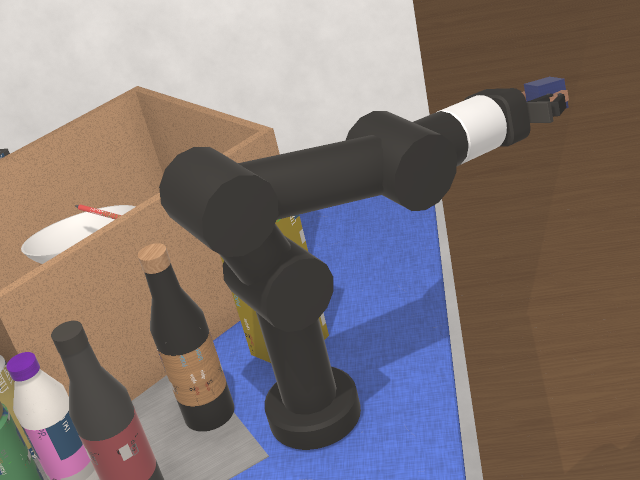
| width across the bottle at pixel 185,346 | 58 millimetres |
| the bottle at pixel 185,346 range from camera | 1016 millimetres |
